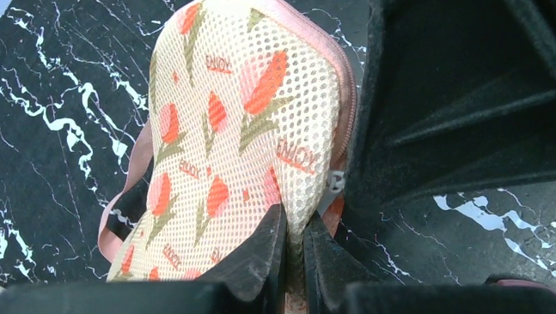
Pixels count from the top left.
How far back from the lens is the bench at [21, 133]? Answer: about 40.6 centimeters
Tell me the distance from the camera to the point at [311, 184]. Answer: about 12.3 centimeters
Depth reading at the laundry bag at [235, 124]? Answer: about 16.6 centimeters
